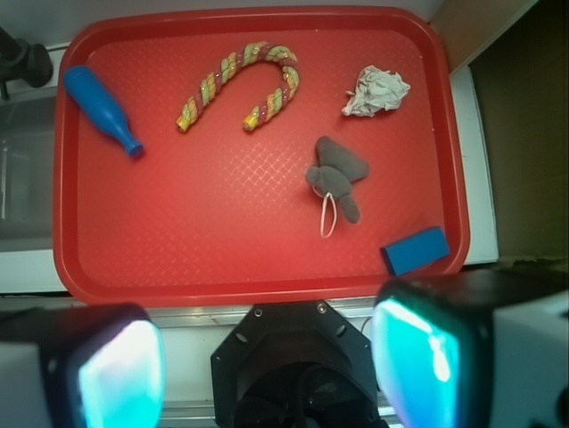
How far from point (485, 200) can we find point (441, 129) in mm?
90

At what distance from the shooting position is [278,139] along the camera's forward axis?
11.39 inches

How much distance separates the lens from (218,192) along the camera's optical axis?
28.0 cm

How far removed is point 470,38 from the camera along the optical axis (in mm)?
260

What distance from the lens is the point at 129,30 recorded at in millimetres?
284

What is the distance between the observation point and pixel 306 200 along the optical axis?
0.286m

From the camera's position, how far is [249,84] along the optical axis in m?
0.292

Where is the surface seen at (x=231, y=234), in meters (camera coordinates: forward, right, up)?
(0.277, -0.050, -0.019)

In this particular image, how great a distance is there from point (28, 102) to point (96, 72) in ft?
0.311

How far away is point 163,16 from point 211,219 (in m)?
0.214

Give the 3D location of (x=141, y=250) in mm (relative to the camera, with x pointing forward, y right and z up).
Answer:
(270, -135, -35)

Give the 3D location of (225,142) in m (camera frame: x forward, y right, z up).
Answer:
(0.285, -0.058, 0.070)

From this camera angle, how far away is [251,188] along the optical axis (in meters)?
0.283

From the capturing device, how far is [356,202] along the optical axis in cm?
28.8

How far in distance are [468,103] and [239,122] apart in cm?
24.8

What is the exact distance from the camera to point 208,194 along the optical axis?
0.917 ft

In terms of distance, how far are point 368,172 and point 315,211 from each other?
0.063m

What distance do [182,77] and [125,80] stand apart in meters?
0.059
